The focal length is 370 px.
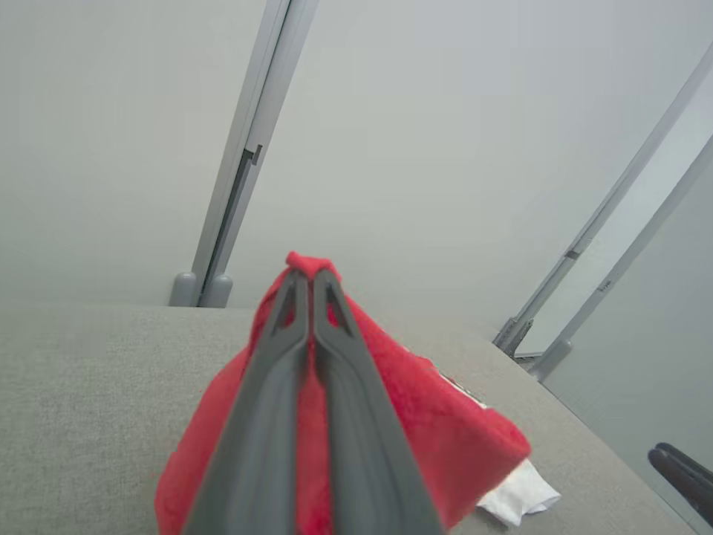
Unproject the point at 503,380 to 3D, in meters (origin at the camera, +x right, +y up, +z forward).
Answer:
(0.208, -0.161, 0.542)

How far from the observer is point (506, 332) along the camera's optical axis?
4.177 feet

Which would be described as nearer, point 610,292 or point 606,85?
point 606,85

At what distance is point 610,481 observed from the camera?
450 millimetres

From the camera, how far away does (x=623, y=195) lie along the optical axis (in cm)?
113.2

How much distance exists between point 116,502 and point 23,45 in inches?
20.33

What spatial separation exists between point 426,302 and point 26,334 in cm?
88.2

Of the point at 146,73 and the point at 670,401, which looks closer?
the point at 146,73

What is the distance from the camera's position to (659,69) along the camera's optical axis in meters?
0.934

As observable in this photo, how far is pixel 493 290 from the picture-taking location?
1.123 meters

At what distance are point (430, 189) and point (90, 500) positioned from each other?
757mm

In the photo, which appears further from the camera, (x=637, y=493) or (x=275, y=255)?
(x=275, y=255)

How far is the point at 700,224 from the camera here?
0.972m

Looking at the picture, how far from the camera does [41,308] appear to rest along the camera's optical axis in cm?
30.2

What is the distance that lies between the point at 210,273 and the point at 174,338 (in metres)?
0.362

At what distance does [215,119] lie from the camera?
0.528m

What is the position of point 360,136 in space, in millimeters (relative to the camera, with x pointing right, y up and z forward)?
(7, 242, 665)
